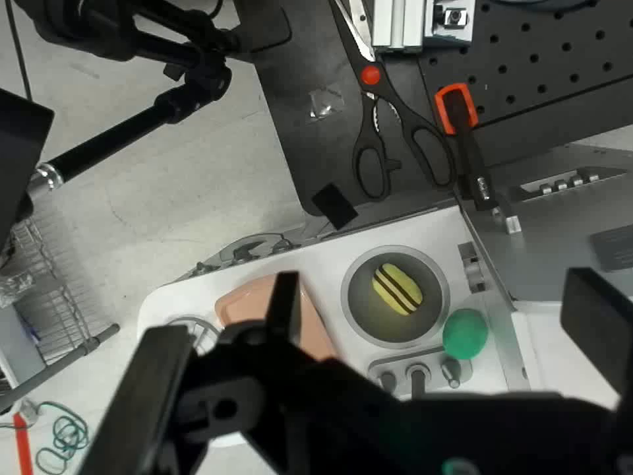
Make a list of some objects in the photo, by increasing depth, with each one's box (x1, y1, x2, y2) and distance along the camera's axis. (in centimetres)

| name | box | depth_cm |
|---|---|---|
| black scissors | [330, 0, 456, 201] | 42.7 |
| green ball | [442, 309, 489, 360] | 69.1 |
| yellow striped toy | [373, 263, 423, 315] | 74.9 |
| gray metal bowl | [342, 245, 450, 349] | 76.6 |
| wire metal basket | [12, 220, 98, 364] | 147.0 |

